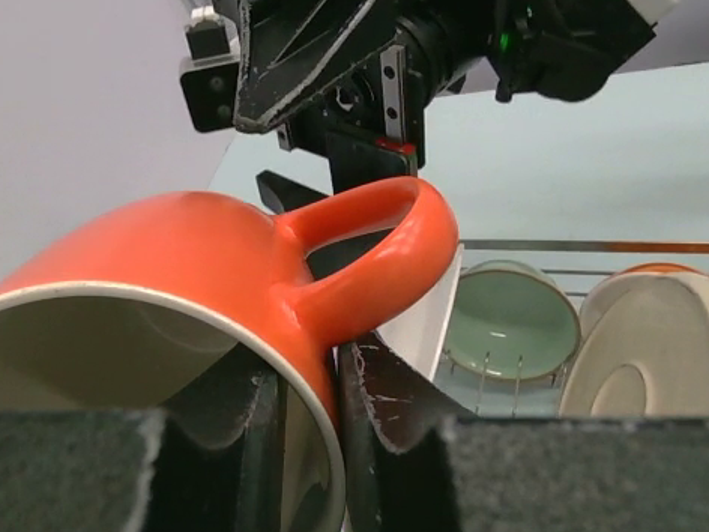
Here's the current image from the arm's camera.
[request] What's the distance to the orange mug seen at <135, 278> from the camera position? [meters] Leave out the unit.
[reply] 0.097
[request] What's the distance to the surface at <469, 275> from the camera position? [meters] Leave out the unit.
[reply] 0.475
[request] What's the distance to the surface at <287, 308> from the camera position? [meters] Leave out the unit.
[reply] 0.110
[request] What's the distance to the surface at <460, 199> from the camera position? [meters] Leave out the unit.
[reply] 0.707
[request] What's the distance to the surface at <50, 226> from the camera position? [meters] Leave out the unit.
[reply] 0.634
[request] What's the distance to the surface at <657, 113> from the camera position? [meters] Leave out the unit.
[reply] 0.689
